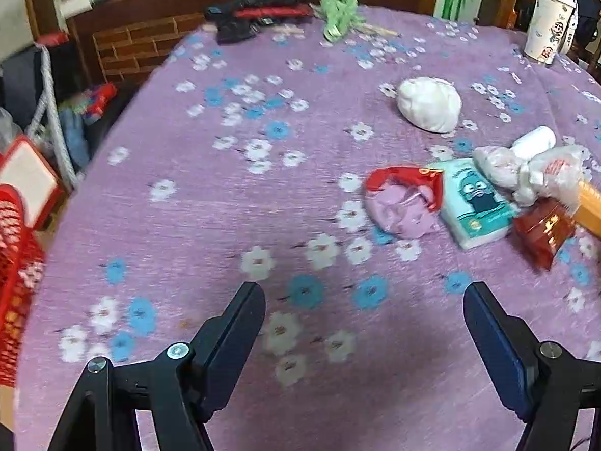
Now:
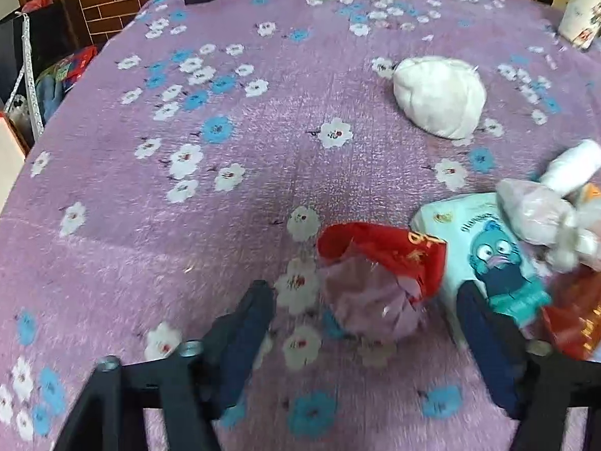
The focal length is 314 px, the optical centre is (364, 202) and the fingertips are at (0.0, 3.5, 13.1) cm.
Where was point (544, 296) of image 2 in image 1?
[512, 213]
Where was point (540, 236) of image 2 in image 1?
[505, 179]
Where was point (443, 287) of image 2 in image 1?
[446, 209]
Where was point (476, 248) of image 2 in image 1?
[463, 186]
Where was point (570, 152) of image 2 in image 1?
[528, 134]
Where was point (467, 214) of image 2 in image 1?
[455, 168]
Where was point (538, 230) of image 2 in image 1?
[504, 175]
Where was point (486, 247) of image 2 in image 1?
[469, 185]
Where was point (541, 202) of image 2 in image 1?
[501, 156]
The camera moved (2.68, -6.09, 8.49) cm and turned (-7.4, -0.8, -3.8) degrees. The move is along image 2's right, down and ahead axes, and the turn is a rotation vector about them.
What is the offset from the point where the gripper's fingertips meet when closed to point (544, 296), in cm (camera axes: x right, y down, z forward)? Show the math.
In image 1: (512, 213)
Lens distortion: too large to triangulate
Estimated depth: about 13.7 cm
Right of the camera: about 9.2 cm
Down from the camera: about 4.8 cm
From the fingertips = (right, down, depth) - fingertips = (9.2, 4.8, 13.7) - (0.0, 3.5, 13.1) = (9.2, 1.3, 0.6) cm
If I closed now, would that point be between the fingertips? no
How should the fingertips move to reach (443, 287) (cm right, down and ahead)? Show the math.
In image 1: (446, 209)
Lens distortion: small
Corrected for the turn = (446, 209) rotated by (7.4, 0.8, 3.8) degrees = (452, 174)
Parallax in y = 174 - 287 = -113 px
Pixels from centre = 174 - 202 = -28 px
Depth = (focal length * move down - pixels from centre * move ahead) / parallax = (314 * (-6.09) - (-28) * 8.49) / (-113) = (-1912.26 - (-237.72)) / (-113) = -1674.54 / (-113) = 14.8 cm
Right of the camera: about 3.9 cm
Down from the camera: about 4.2 cm
From the fingertips = (right, down, depth) - fingertips = (3.9, 4.2, 14.8) - (0.0, 3.5, 13.1) = (3.9, 0.7, 1.7) cm
If I closed now, would that point be between the fingertips? maybe
